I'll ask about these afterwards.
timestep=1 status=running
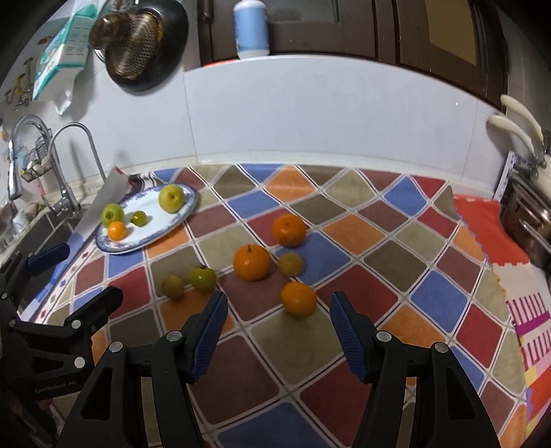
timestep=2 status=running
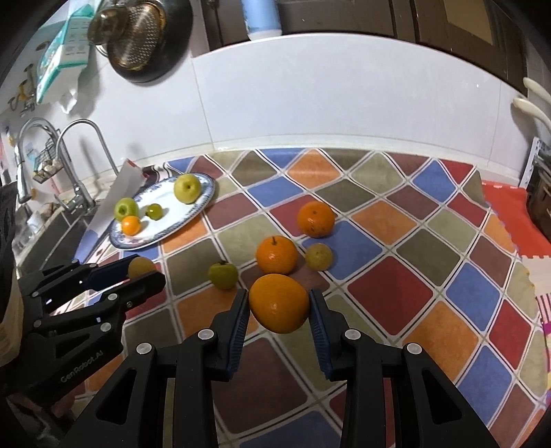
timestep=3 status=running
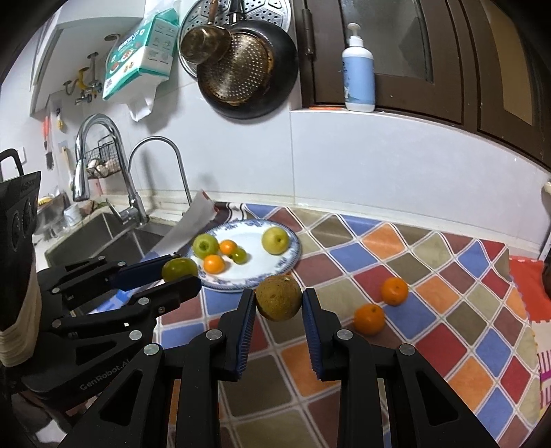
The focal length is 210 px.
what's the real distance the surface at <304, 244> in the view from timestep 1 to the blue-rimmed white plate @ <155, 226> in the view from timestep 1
About 25.0 cm, straight-line.

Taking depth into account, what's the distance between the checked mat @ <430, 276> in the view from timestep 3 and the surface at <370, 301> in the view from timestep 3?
I'd say 14.0 cm.

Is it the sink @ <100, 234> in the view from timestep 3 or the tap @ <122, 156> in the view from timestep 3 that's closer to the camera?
The nearer one is the tap.

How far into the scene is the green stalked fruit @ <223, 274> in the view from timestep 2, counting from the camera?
I'd say 19.7 cm.

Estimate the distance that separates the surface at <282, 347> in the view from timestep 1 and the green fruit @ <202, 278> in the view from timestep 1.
Straight line: 10.6 cm.

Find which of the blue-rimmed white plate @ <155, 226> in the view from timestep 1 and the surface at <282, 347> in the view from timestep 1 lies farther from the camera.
The blue-rimmed white plate @ <155, 226> in the view from timestep 1, it's more distant.

